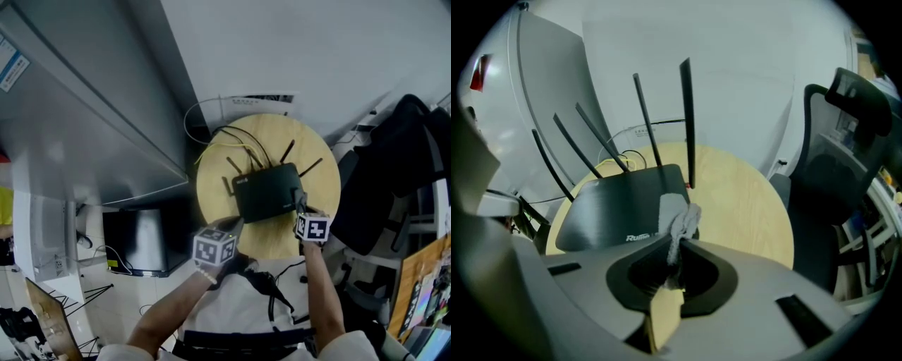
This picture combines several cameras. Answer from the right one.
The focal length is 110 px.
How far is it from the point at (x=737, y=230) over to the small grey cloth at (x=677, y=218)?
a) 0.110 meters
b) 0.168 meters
a)
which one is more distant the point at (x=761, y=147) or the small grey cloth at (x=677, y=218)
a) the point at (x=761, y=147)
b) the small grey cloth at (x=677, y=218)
a)
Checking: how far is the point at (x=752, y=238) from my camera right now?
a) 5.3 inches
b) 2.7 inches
a)
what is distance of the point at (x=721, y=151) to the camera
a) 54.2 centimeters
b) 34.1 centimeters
b)
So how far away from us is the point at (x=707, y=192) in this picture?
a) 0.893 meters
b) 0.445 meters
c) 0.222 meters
c)
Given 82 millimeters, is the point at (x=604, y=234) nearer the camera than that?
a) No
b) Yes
a)
